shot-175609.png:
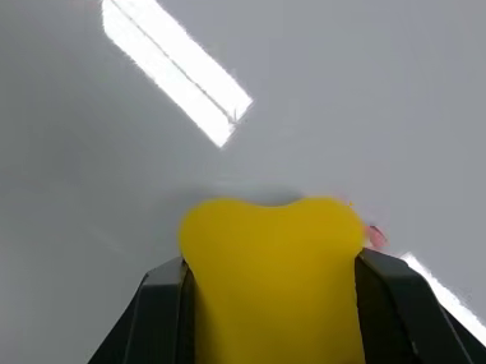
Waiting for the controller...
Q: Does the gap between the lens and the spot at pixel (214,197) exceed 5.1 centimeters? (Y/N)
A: Y
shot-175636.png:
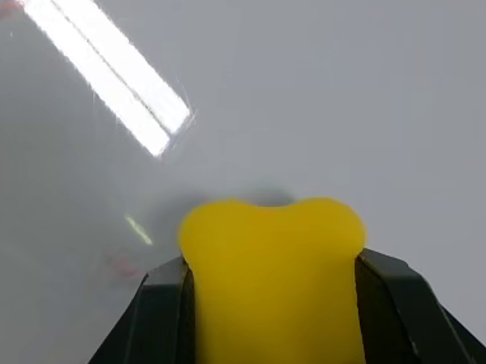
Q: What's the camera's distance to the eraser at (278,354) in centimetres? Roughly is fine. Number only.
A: 8
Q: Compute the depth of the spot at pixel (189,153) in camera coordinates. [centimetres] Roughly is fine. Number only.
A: 11
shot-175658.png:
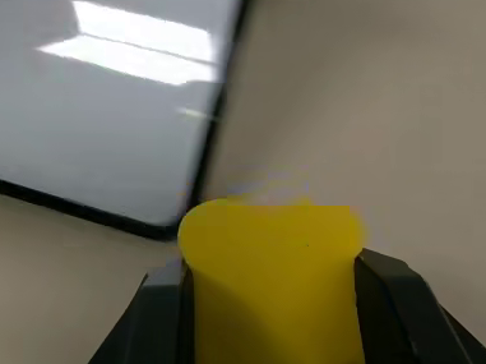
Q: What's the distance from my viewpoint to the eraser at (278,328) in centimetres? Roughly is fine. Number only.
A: 9
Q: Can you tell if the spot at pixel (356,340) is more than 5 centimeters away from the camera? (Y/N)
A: Y
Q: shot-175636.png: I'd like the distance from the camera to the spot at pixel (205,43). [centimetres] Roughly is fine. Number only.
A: 12
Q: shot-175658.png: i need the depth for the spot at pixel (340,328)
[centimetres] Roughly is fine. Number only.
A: 9
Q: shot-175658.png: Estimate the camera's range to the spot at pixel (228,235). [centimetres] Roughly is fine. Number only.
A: 9
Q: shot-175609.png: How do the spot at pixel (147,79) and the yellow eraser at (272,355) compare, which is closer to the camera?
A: yellow eraser at (272,355)
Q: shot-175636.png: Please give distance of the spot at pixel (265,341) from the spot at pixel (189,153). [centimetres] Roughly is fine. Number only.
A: 5
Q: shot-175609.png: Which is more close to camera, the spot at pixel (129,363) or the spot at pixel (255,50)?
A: spot at pixel (129,363)
